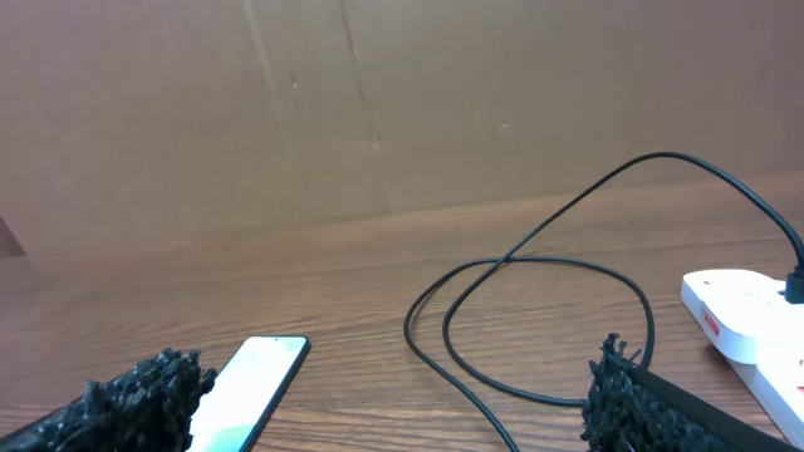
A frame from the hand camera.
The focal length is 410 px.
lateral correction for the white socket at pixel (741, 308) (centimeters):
22.6 right
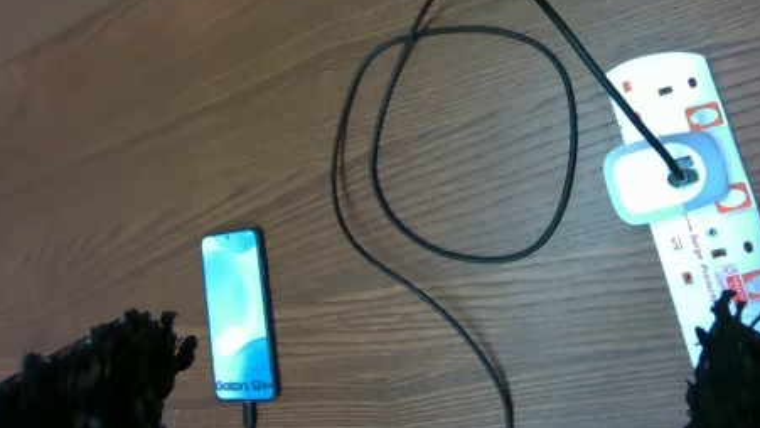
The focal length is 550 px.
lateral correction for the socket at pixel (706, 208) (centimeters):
16.9 right
